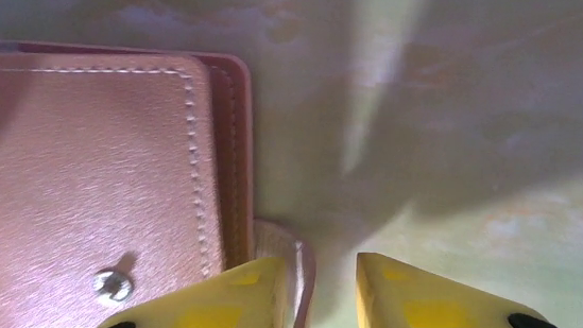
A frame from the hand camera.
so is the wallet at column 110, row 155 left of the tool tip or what yes
